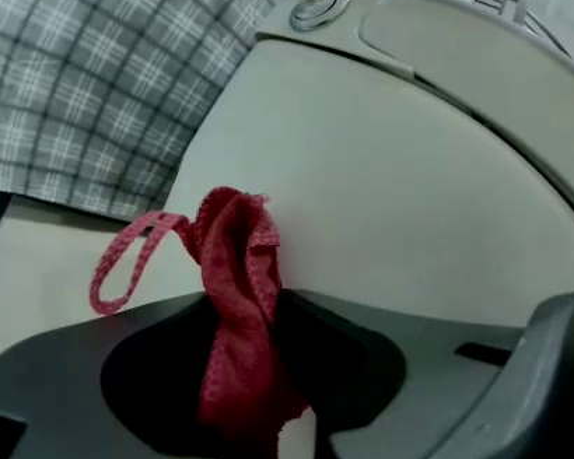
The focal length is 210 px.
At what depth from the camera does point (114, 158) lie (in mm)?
250

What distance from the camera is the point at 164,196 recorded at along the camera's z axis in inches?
13.93

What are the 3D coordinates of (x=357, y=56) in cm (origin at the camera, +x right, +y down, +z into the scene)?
(4.4, -9.4, 9.2)

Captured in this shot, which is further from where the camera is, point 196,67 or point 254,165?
point 196,67

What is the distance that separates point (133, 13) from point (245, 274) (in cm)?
31.7

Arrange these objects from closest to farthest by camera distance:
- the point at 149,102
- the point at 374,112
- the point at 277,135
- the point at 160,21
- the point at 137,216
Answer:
the point at 374,112, the point at 277,135, the point at 160,21, the point at 149,102, the point at 137,216

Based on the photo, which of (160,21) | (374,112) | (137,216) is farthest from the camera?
(137,216)

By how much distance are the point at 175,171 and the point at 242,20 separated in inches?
10.66

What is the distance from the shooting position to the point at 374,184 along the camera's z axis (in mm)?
95

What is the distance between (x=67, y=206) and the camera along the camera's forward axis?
0.26 m

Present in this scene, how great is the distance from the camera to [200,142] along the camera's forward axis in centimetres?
17.0

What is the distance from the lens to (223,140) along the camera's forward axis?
0.503 feet

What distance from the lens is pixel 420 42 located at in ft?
0.24

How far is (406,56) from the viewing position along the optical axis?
3.09 inches

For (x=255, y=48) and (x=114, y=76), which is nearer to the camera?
(x=255, y=48)

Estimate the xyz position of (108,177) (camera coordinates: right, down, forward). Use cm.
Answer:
(-28.8, -7.2, 26.4)

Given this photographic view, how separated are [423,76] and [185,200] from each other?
0.19 m

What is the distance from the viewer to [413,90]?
82 mm

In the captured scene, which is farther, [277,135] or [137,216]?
[137,216]

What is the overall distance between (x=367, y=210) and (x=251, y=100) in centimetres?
11.7

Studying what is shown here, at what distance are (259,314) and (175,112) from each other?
299 millimetres

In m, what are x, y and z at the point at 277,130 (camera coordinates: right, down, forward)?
(-0.005, -0.063, 0.125)

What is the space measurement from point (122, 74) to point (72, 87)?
0.240 feet
